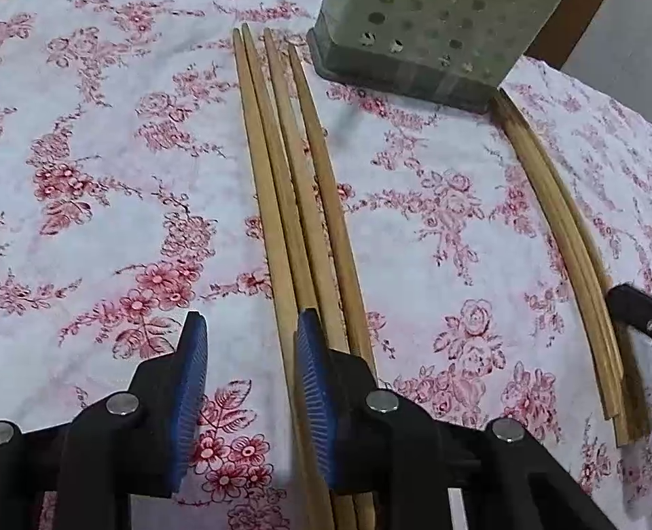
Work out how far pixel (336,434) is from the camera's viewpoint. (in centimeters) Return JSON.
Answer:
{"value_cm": 7.7}
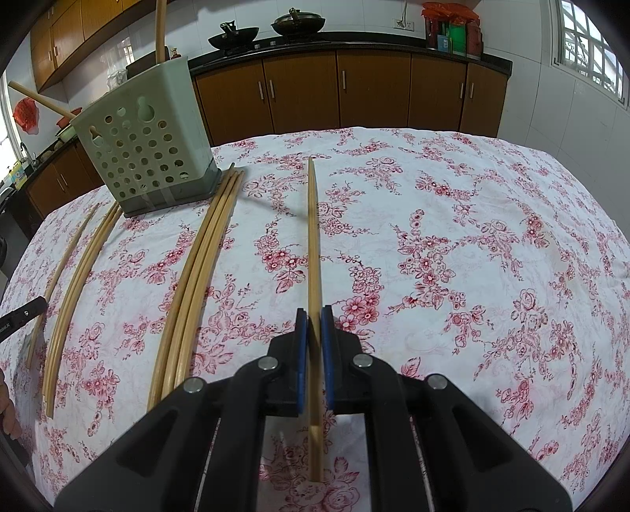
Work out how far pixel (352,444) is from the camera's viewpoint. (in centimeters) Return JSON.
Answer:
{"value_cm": 8.7}
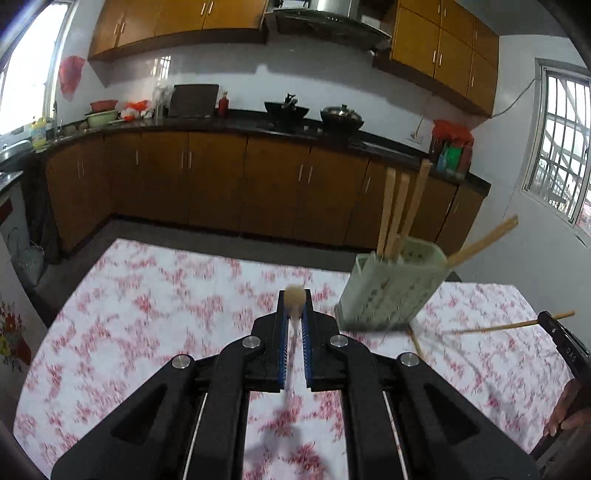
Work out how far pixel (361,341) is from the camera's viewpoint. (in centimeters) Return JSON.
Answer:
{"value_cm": 31.3}
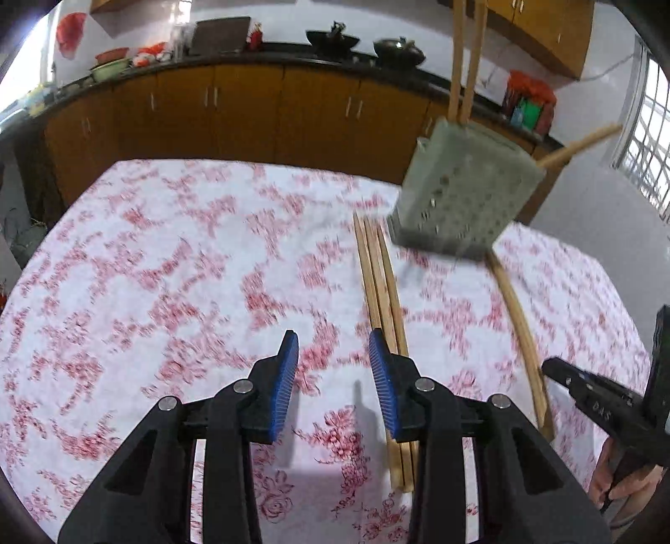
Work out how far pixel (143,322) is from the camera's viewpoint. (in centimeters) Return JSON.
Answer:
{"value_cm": 15.8}
